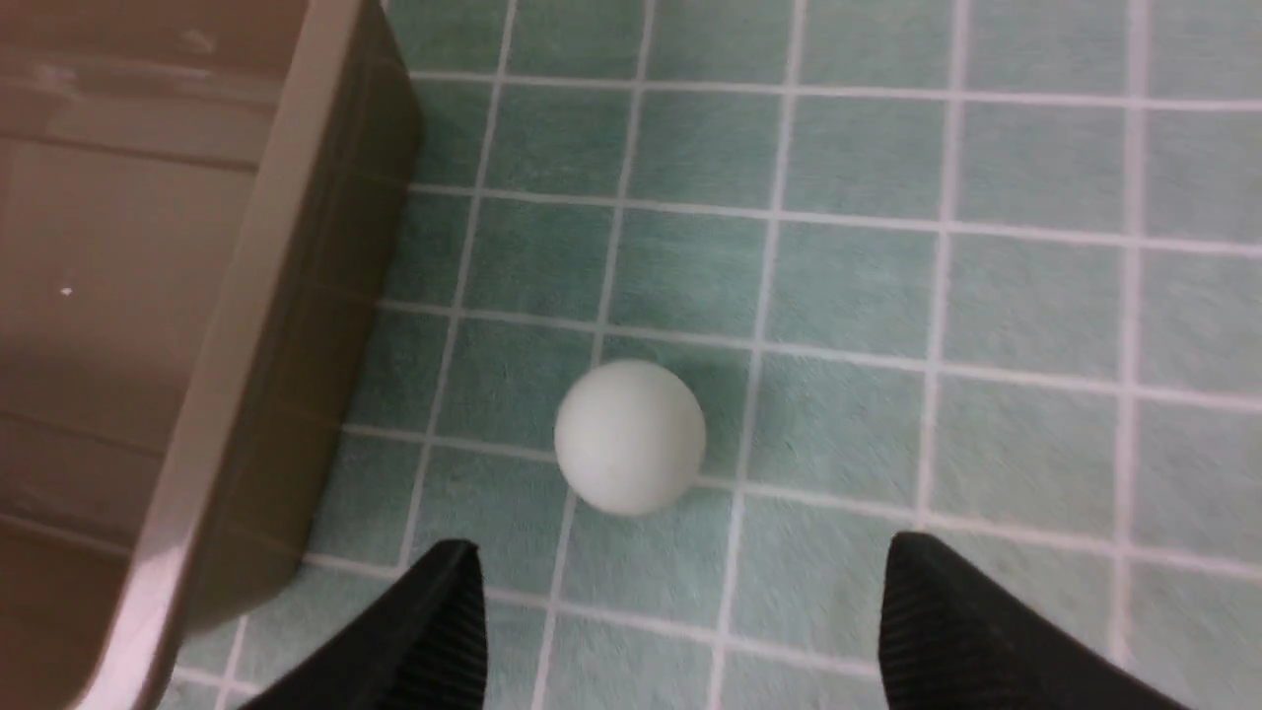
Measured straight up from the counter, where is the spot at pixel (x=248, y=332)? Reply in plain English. It's 0.089 metres up.
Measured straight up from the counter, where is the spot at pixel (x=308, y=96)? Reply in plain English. Its height is 0.089 metres.
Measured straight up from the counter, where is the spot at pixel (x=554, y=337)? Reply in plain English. It's 0.000 metres up.
